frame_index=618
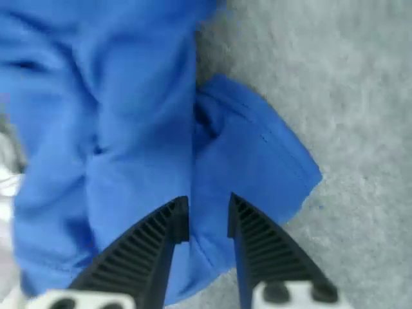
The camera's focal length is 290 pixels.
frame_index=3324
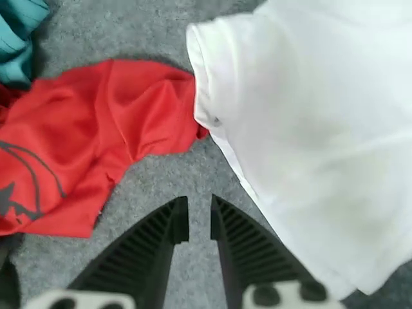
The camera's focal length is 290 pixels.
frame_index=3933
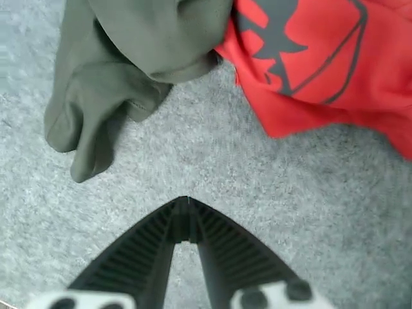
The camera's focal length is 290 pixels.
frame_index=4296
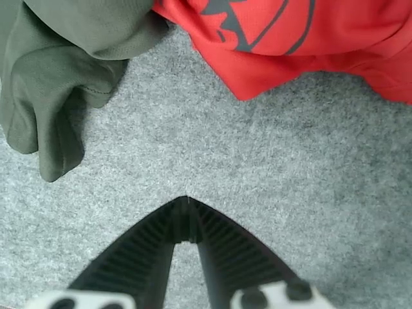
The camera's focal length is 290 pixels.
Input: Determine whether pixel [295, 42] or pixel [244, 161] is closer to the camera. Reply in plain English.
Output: Pretty sure it's pixel [295, 42].
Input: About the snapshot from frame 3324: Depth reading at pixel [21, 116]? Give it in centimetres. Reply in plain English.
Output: I'd say 19.0 cm.
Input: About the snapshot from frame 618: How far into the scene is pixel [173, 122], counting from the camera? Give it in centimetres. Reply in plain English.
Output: The depth is 18.4 cm.
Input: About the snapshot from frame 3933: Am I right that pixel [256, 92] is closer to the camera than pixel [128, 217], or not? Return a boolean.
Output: True
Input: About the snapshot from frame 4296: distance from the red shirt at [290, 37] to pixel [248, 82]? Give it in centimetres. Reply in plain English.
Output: Roughly 4.0 cm in a straight line.
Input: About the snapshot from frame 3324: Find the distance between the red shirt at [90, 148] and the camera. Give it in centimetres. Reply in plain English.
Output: Roughly 18.9 cm from the viewpoint.
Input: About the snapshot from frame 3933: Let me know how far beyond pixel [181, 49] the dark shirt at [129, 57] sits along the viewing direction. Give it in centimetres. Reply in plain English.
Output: 3.7 cm farther.
